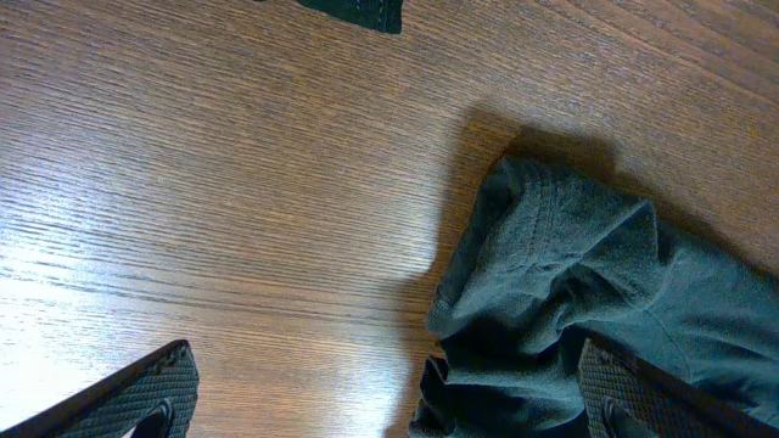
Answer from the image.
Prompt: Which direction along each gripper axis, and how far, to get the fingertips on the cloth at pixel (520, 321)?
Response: Right 6.4 centimetres, down 5.8 centimetres, forward 8.1 centimetres

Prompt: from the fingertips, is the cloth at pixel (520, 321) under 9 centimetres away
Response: Nope

